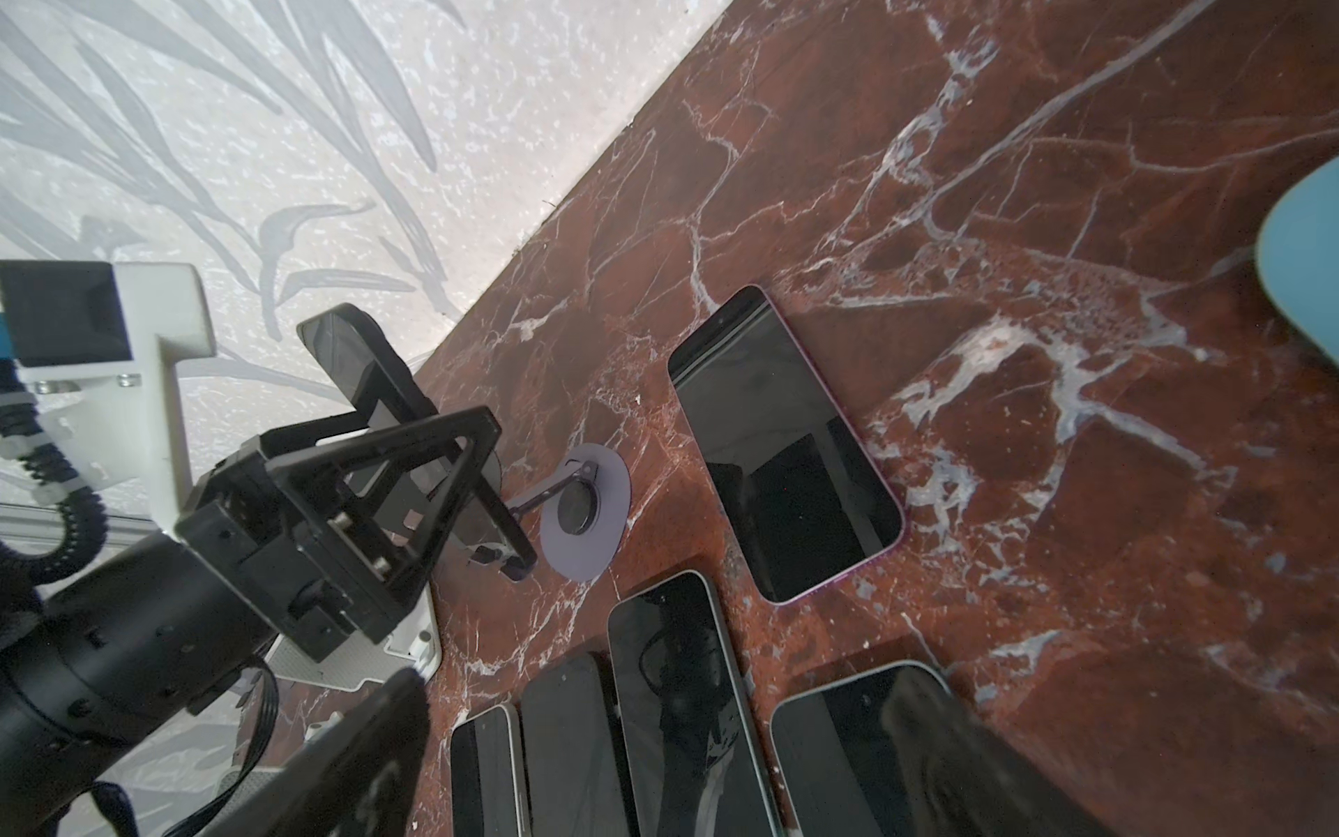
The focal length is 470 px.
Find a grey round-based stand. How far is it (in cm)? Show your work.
Pixel: (583, 518)
Endpoints: (559, 573), (615, 451)
Apparent size = √((615 - 559)² + (573 - 451)²) = 134 px
Actual size ≈ 8.4 cm
Depth = focal length · actual size / apparent size = 470 · 8.4 / 134 = 29.5 cm
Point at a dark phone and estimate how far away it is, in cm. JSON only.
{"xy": [574, 765], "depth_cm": 25.6}
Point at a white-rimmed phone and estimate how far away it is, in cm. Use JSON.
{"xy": [481, 757], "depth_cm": 30.5}
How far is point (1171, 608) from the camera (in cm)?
14.0
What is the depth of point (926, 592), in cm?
18.0
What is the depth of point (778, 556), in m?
0.214
